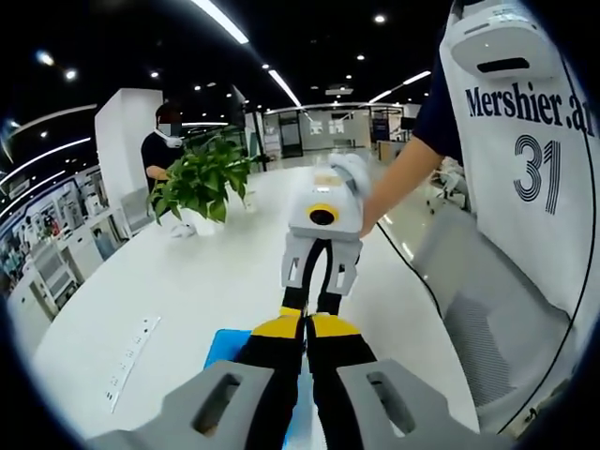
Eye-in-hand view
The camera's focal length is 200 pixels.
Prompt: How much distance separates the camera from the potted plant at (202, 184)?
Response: 525 millimetres.

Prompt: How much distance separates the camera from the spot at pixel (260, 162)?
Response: 1856 millimetres.

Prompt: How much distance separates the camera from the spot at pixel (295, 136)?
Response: 5501 millimetres.

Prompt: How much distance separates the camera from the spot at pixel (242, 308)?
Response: 359 millimetres.

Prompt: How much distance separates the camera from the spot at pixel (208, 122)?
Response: 4515 millimetres.

